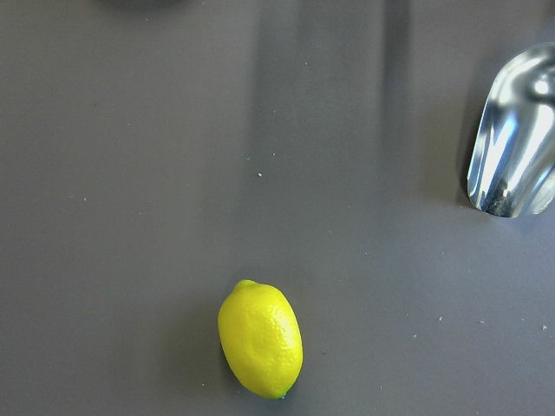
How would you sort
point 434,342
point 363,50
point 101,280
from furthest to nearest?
point 363,50 > point 101,280 > point 434,342

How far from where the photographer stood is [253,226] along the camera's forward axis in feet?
1.207

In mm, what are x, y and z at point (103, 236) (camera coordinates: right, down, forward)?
(-163, 27, 373)

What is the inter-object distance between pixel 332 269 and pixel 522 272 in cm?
16.5

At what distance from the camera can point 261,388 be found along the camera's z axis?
29.6 centimetres

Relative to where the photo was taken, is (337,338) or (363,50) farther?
(363,50)

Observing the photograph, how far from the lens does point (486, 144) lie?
0.344 meters

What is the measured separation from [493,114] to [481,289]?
0.498 ft

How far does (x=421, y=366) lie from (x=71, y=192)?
354mm

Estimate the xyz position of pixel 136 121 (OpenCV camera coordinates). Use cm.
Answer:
(-13.8, -8.3, 38.9)

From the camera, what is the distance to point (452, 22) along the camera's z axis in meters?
0.391

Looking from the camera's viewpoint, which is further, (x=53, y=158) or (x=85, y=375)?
(x=53, y=158)

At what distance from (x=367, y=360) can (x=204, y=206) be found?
198mm

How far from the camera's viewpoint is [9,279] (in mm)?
370

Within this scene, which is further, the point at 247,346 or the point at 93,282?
the point at 93,282

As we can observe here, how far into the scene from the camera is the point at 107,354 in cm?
35.5

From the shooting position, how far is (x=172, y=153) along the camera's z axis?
0.382m

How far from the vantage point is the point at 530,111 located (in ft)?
1.119

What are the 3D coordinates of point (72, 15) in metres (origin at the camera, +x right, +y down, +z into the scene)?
(-0.212, -0.198, 0.412)

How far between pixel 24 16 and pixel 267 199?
0.320 m

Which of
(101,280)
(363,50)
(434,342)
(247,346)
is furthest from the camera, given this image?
(363,50)

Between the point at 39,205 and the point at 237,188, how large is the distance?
0.189 metres

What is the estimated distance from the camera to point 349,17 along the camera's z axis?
15.62 inches
